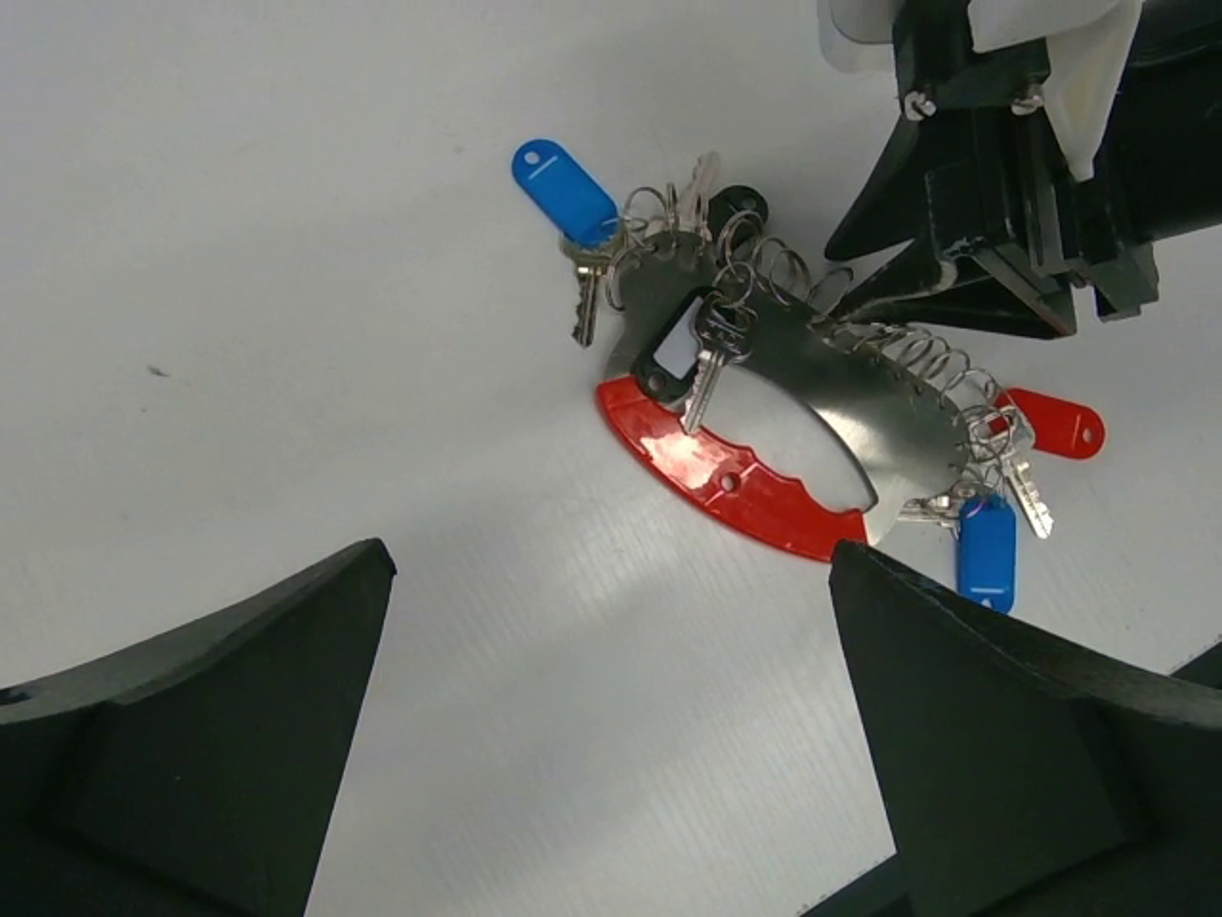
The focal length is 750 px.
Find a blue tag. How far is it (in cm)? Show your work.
Position in the image: (548, 172)
Edges: (522, 145), (608, 238)
Apparent size = √((608 − 522)² + (238 − 145)²) = 127 px
Real size ≈ 4.9 cm
Distance from the camera = focal length × real size ÷ apparent size = 750 × 4.9 ÷ 127 = 28.9 cm
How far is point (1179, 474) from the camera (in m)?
0.290
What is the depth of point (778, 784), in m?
0.261
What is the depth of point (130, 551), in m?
0.252
